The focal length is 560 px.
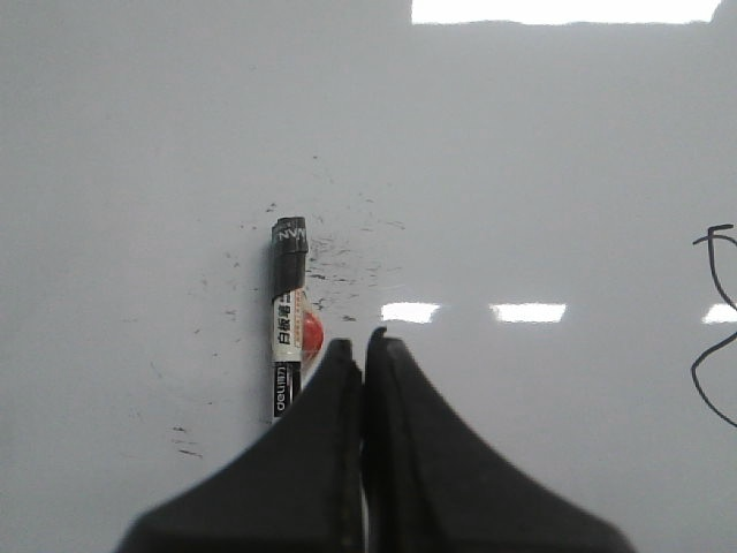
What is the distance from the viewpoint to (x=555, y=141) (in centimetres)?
35.7

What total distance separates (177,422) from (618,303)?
26.5 centimetres

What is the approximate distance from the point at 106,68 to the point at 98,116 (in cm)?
3.1

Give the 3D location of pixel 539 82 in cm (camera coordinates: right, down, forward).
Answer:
(10.8, -10.7, 36.2)

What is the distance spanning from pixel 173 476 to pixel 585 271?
26.4 centimetres

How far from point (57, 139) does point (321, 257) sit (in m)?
0.17

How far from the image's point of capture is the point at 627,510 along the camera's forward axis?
322mm

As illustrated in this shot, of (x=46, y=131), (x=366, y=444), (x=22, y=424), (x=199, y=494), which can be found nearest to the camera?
(x=199, y=494)

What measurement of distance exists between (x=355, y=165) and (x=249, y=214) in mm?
71

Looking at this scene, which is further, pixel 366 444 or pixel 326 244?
pixel 326 244

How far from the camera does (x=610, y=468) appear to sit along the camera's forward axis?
1.068 feet

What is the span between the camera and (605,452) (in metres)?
0.33

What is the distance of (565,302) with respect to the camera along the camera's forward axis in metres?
0.34

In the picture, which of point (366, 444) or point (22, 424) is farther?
point (22, 424)

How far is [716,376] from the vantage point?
0.34 m

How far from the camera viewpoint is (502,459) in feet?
0.25

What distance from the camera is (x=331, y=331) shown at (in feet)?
1.08

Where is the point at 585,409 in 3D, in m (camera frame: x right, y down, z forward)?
(0.125, 0.092, 0.330)

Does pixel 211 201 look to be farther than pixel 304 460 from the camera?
Yes

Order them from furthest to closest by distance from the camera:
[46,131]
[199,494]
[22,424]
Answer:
1. [46,131]
2. [22,424]
3. [199,494]

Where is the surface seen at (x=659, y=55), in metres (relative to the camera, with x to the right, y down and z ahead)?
(0.188, -0.126, 0.370)

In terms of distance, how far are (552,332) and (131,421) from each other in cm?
24.5

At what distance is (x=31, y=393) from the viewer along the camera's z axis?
312mm
